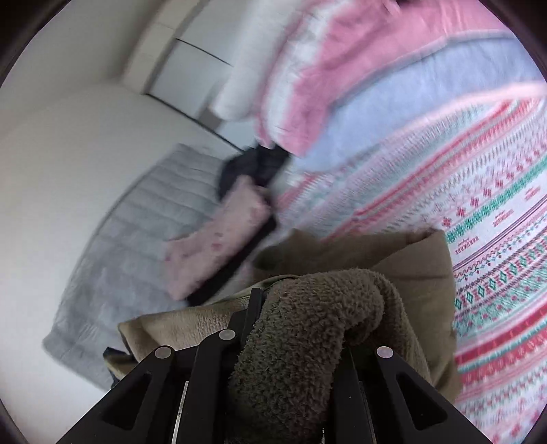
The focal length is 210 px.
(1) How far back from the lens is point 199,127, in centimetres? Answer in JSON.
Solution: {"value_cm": 184.0}
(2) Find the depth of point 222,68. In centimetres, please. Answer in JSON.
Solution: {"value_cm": 146.7}
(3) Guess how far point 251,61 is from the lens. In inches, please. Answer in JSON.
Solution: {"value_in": 13.8}
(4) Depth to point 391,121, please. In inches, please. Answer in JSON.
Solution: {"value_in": 13.8}
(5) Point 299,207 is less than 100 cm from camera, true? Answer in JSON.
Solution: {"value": true}
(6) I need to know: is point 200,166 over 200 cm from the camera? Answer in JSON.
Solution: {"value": false}
